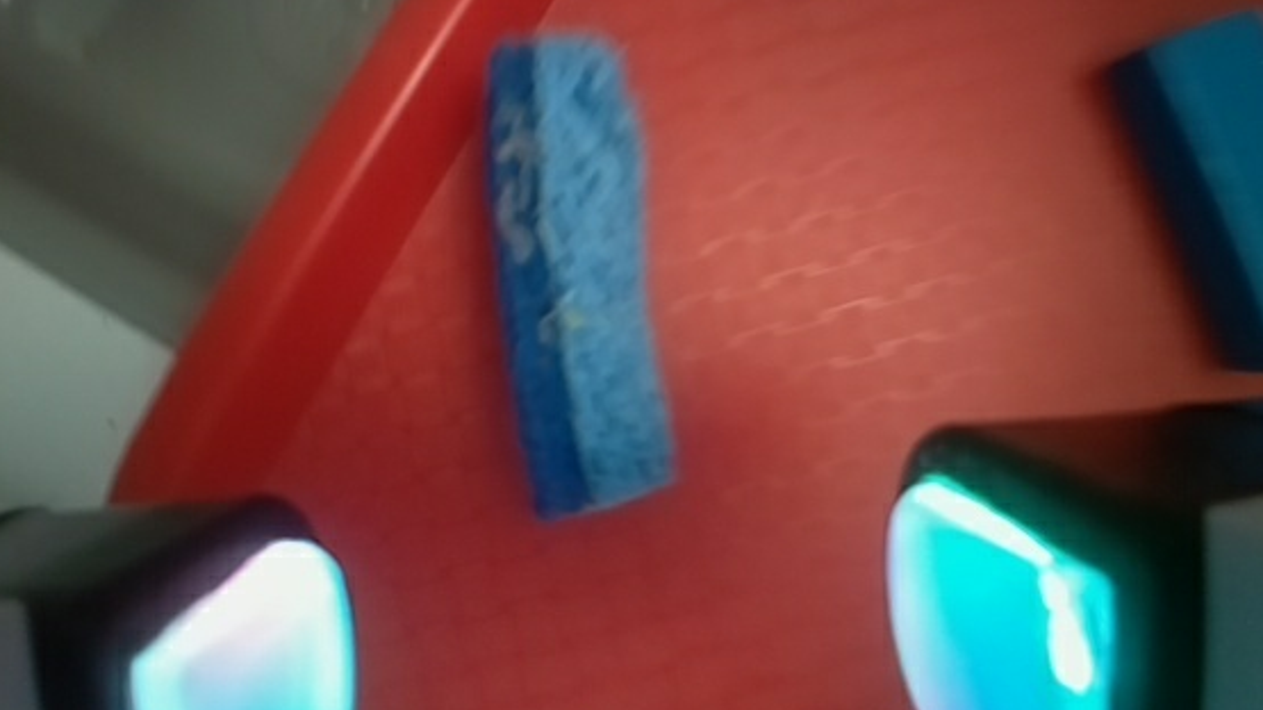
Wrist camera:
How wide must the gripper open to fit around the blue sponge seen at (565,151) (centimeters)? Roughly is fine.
I'd say 2cm.
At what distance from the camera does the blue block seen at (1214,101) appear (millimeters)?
Close to 126mm.
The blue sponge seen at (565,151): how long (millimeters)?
That's around 68mm.
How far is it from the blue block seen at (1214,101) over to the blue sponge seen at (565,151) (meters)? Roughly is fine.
Straight line: 0.12m.
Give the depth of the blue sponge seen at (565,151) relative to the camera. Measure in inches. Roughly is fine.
4in.
